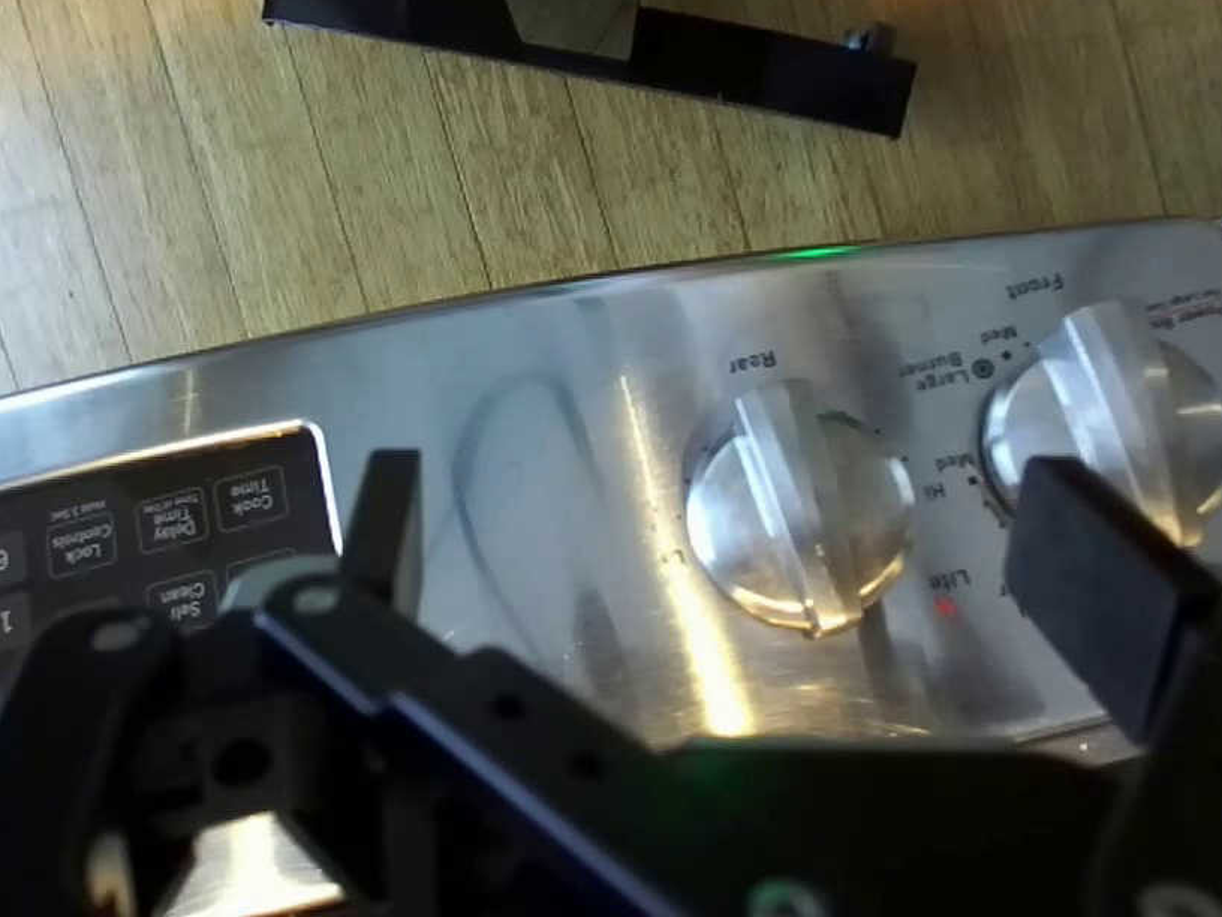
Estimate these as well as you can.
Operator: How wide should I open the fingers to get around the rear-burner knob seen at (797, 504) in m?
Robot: 0.050
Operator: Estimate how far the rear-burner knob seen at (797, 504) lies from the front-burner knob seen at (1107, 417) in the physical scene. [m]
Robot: 0.071
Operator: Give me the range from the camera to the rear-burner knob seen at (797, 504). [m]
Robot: 0.242
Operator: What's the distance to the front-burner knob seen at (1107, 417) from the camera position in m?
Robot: 0.242
